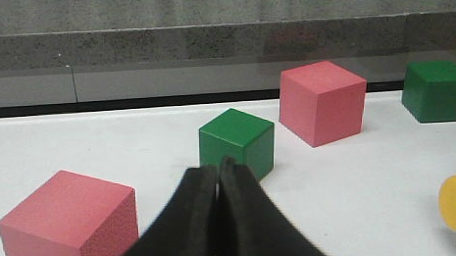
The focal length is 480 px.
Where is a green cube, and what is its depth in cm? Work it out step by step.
Pixel: (242, 136)
Endpoints: (199, 132), (273, 150)
Span in the image = √((273 - 199)² + (150 - 132)²) = 76 px
Real span ≈ 6.6 cm
Depth = focal length × real span / span in the image = 480 × 6.6 / 76 = 41.7 cm
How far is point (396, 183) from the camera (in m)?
0.415
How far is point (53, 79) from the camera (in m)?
0.523
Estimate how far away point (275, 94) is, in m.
0.558
